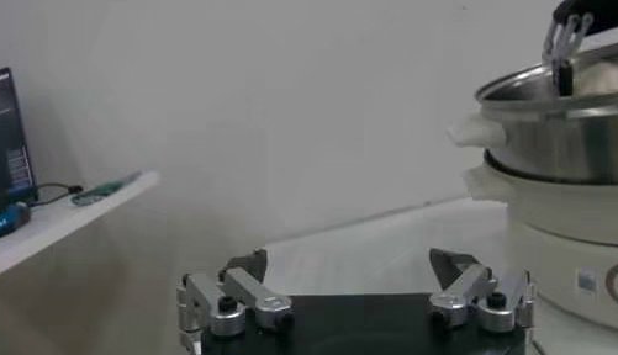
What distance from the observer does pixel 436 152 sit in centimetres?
72.6

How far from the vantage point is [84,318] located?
936 millimetres

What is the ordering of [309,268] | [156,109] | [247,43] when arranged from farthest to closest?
[156,109] > [247,43] > [309,268]

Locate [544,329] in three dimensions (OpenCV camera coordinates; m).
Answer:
(0.223, 0.144, 0.376)

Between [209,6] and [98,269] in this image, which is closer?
[209,6]

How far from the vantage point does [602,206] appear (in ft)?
1.011

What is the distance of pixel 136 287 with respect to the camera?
35.21 inches

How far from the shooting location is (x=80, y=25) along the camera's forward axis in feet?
2.416

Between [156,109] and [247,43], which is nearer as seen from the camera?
[247,43]

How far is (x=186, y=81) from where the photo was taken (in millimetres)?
744

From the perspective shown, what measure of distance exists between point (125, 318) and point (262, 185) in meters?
0.453

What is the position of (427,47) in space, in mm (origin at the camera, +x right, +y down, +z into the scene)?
(202, -222, 673)

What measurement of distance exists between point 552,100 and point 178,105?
0.631 meters

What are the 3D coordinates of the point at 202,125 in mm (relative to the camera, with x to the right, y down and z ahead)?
(-198, -99, 765)

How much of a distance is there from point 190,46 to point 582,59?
61.1cm

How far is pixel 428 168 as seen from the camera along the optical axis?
73.6 centimetres

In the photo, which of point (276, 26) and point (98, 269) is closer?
point (276, 26)

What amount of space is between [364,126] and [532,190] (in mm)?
402

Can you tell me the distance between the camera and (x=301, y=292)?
0.591m

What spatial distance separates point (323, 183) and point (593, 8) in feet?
1.637

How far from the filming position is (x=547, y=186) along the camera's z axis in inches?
13.19

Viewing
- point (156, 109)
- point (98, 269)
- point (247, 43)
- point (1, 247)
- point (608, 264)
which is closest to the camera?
point (608, 264)

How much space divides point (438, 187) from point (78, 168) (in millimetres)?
704
